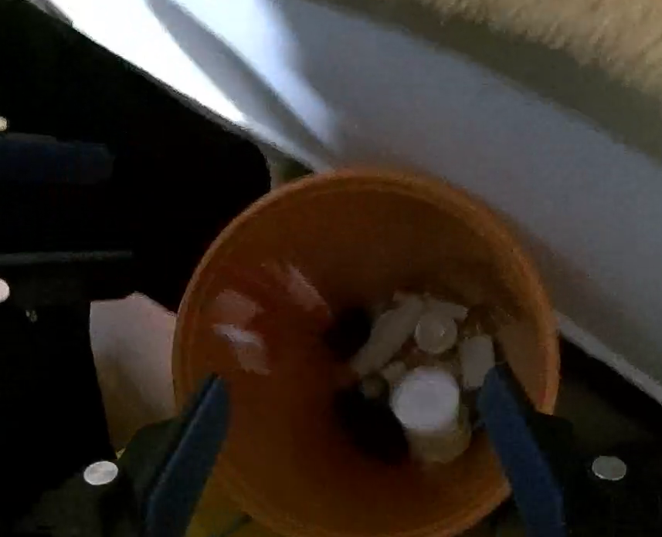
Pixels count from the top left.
From the camera's point of view, is the surface at (568, 474) or the surface at (280, 403) farther away?
surface at (280, 403)

How far into the scene is the surface at (371, 240), counting from the camera, in millimeters? No need to be exact.
359

Is the surface at (580, 535) farther from the camera than the surface at (300, 232), or is it the other way around?
surface at (300, 232)

Would you say the surface at (68, 150) is behind the surface at (592, 45), depth-wise, from the camera's view? Write 1 for yes and 0 for no.
1

Please compute the straight-line distance between the surface at (68, 150) and the surface at (580, 535). (Unit: millimeters) No need to be exact.
183

